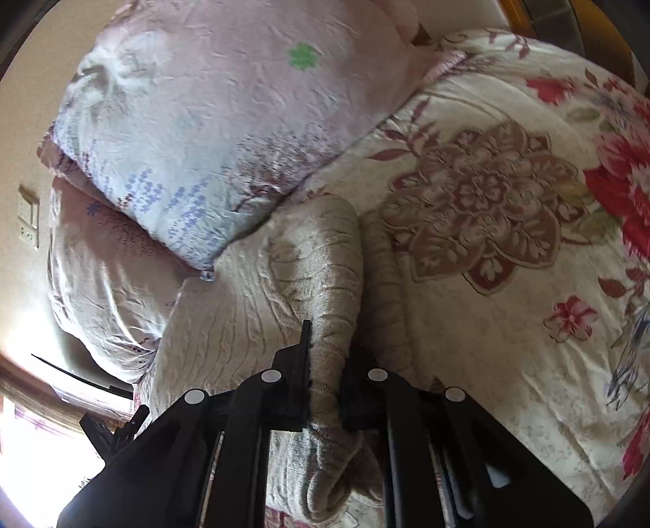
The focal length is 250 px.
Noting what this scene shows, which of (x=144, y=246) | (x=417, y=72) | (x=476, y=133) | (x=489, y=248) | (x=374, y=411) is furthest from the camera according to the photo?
(x=144, y=246)

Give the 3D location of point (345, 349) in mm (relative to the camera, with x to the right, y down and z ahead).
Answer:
(8, 34, 95)

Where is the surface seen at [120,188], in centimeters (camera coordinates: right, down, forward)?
(-24.8, -9.1, 21.9)

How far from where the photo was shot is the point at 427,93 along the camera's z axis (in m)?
0.20

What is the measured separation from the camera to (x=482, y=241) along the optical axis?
122 mm

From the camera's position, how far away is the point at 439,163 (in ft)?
0.54

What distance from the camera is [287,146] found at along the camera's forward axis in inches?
8.54

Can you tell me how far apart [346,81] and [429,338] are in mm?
207

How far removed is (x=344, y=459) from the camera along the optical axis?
0.230 feet

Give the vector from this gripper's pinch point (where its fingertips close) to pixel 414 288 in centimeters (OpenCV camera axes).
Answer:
(5.1, -2.2, 1.0)

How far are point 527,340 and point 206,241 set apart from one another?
0.33m

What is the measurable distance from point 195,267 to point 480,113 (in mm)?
389

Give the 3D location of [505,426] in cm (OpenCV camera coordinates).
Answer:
(8.1, 7.3, 7.2)

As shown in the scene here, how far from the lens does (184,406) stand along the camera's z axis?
0.201ft

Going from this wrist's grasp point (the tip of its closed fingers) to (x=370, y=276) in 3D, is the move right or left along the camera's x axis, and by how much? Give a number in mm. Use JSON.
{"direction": "right", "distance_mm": 26}

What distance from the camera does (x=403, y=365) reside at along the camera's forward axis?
0.11 m

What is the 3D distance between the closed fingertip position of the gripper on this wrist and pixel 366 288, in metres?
0.03

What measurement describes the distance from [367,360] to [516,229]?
0.11m

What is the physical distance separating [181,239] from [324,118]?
0.748ft

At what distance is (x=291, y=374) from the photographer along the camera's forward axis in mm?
83

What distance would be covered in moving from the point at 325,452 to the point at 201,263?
312 millimetres

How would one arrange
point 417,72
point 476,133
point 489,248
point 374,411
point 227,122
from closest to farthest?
1. point 374,411
2. point 489,248
3. point 476,133
4. point 227,122
5. point 417,72

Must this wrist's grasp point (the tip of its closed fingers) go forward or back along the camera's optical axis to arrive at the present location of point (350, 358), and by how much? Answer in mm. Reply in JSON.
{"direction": "back", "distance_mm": 37}

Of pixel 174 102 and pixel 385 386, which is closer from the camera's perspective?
pixel 385 386

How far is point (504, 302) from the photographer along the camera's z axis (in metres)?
0.10

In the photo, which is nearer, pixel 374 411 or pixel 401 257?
pixel 374 411

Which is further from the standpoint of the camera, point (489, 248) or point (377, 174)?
point (377, 174)
